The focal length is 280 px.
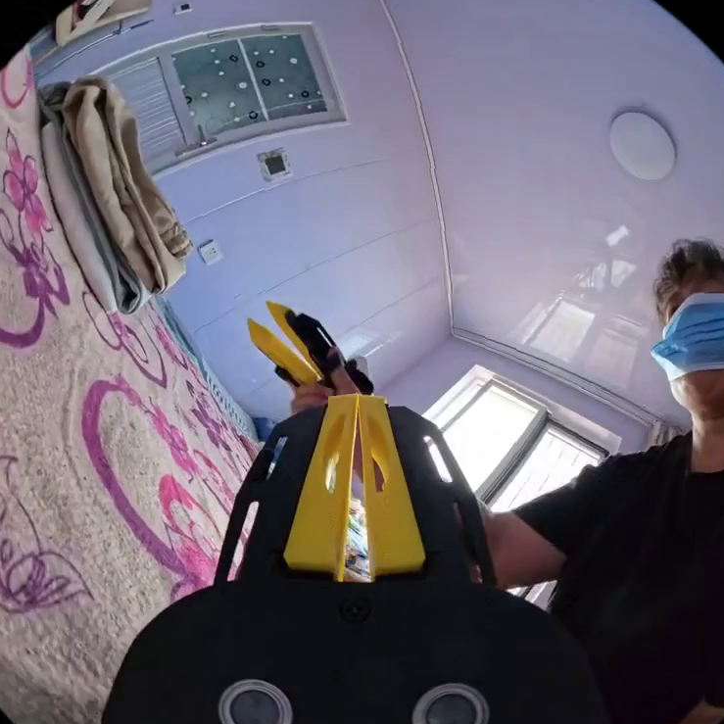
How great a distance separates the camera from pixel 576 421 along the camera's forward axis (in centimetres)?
227.7

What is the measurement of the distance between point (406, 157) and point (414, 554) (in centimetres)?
296.8

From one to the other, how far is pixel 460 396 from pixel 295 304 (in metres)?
1.983

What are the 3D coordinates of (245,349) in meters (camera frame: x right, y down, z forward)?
(-0.875, -0.111, 1.973)

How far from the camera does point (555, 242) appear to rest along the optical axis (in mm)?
1988

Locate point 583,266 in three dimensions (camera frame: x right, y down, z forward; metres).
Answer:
(1.925, -0.894, 1.896)

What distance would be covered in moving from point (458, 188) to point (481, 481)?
9.189ft

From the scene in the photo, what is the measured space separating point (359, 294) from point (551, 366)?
2.225 m

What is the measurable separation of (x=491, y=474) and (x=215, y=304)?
8.533 ft

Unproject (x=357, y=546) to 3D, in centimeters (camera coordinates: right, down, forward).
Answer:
(-2.5, 91.7, 118.2)

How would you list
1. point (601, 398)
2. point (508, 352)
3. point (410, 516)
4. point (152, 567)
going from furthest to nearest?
point (508, 352) > point (601, 398) > point (152, 567) > point (410, 516)

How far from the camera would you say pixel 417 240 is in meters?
2.661

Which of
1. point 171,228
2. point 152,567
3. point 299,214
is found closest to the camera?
point 152,567

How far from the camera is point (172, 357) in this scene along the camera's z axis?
74.0 cm

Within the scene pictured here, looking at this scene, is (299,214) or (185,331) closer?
(185,331)

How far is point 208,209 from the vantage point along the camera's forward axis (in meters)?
1.479

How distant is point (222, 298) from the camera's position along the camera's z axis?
1.752 meters

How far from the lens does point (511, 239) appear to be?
2306 millimetres

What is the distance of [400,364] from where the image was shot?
3.161m

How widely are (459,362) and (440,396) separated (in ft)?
1.963

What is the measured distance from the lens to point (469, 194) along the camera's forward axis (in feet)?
7.718

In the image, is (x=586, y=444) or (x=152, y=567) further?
(x=586, y=444)

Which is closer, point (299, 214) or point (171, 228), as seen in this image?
point (171, 228)
